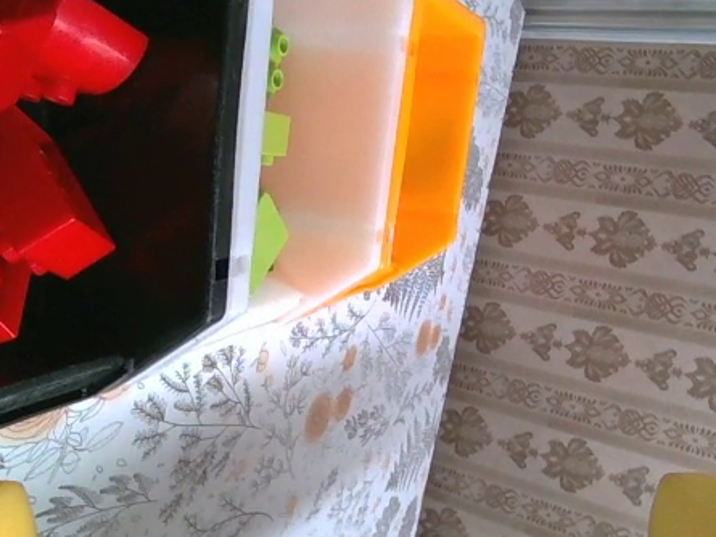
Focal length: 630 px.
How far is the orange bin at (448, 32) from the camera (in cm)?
37.4
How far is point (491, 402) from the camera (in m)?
0.811
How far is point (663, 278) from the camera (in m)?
0.723
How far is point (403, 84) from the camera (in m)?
0.284
